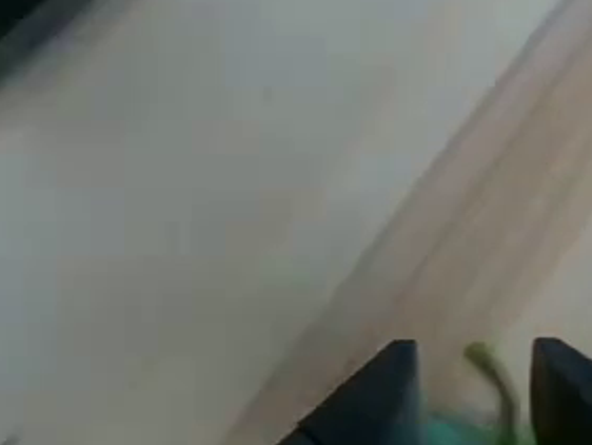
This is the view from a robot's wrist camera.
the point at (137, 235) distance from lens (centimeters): 12.3
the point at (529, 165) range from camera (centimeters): 13.2
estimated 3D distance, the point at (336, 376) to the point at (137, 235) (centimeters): 4.2
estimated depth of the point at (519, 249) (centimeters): 12.8
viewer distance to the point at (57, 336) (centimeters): 11.9
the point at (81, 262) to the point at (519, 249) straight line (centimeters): 7.9
